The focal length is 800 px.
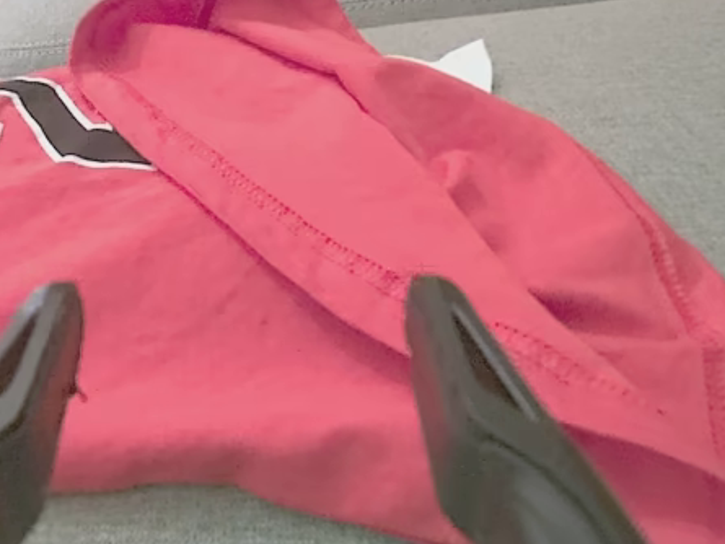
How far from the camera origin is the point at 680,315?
21.5 cm

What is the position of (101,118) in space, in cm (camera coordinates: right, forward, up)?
(-8.2, 24.4, 4.9)

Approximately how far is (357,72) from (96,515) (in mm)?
156

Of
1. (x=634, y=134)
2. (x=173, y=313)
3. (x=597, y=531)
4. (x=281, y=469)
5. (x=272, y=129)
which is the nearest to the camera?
(x=597, y=531)

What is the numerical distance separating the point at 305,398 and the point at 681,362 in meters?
0.086

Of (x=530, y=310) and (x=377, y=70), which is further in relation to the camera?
(x=377, y=70)

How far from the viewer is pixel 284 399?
0.183m

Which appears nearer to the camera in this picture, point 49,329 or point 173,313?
point 49,329

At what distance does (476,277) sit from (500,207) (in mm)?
53

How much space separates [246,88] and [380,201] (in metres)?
0.072

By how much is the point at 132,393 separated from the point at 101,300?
0.093ft

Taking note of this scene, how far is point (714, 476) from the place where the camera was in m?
0.152

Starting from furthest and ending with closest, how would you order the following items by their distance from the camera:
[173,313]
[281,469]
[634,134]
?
[634,134] → [173,313] → [281,469]

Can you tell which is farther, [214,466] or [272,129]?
[272,129]

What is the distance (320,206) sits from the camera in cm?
21.5

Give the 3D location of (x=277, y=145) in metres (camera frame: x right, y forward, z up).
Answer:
(-0.025, 0.235, 0.037)

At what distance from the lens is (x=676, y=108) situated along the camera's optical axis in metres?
0.302

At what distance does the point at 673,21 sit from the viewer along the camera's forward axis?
0.381 meters

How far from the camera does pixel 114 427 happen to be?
0.176m

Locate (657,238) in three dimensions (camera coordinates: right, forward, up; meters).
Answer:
(0.077, 0.228, 0.009)

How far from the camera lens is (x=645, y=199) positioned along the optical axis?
25.5cm

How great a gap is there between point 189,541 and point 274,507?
0.065 ft

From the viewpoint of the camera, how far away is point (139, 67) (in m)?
0.267
